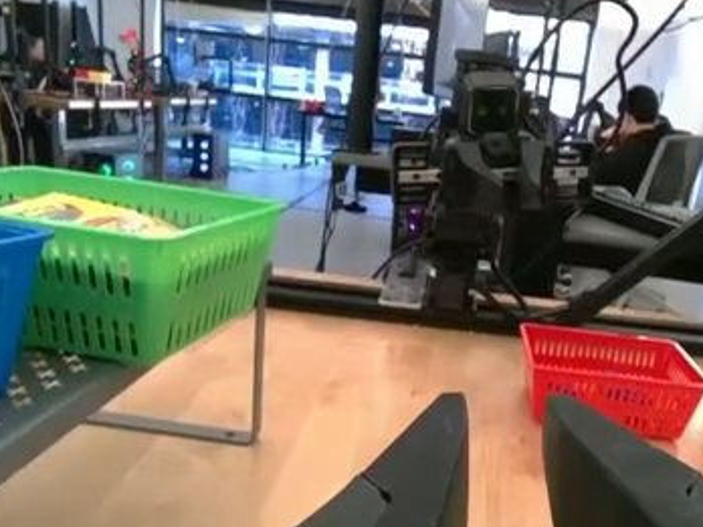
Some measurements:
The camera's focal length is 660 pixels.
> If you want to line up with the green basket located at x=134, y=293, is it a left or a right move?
left
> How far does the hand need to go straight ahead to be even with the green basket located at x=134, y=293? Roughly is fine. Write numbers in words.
fourteen centimetres
